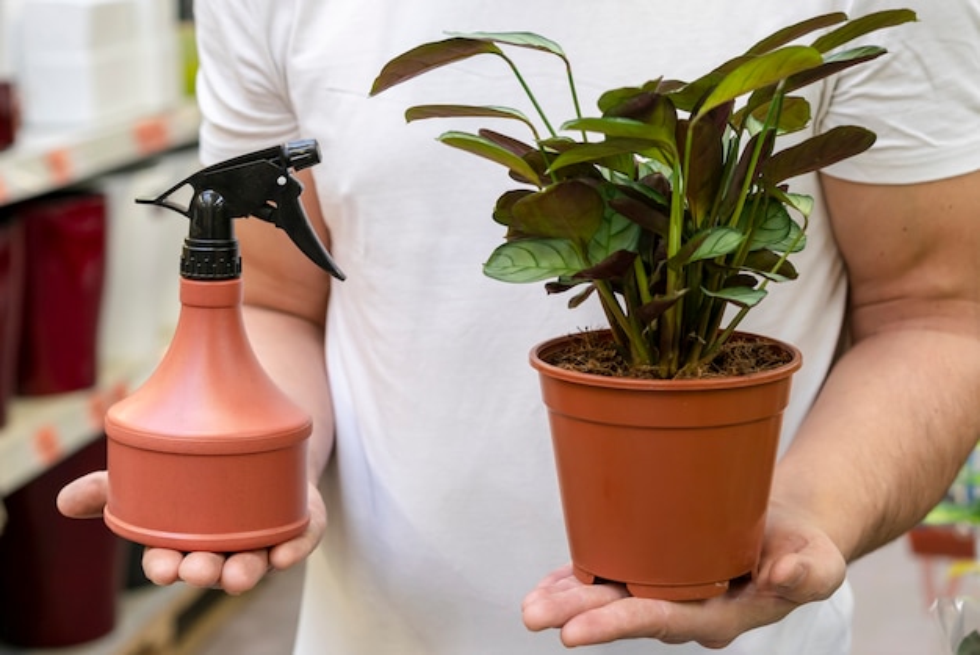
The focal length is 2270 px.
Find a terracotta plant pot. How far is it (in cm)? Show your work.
Pixel: (662, 472)
Endpoints: (531, 362), (760, 547)
Apparent size = √((760 − 531)² + (547 − 362)²) = 294 px
True size ≈ 13.9 cm
Depth = focal length × true size ÷ apparent size = 2270 × 13.9 ÷ 294 = 107.3 cm
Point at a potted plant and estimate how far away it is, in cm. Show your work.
Pixel: (662, 287)
Endpoints: (662, 80), (662, 597)
Apparent size = 597 − 80 = 517 px
True size ≈ 24.1 cm
Depth = focal length × true size ÷ apparent size = 2270 × 24.1 ÷ 517 = 105.8 cm
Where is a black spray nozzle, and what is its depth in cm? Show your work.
Pixel: (241, 201)
Endpoints: (185, 240), (318, 162)
Apparent size = √((318 − 185)² + (240 − 162)²) = 154 px
True size ≈ 7.4 cm
Depth = focal length × true size ÷ apparent size = 2270 × 7.4 ÷ 154 = 109.1 cm
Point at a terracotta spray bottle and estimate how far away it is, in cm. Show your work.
Pixel: (218, 384)
Endpoints: (190, 550), (252, 152)
Apparent size = √((252 − 190)² + (550 − 152)²) = 403 px
True size ≈ 19.3 cm
Depth = focal length × true size ÷ apparent size = 2270 × 19.3 ÷ 403 = 108.7 cm
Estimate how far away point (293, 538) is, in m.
1.114
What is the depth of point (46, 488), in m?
2.268
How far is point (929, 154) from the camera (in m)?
1.232
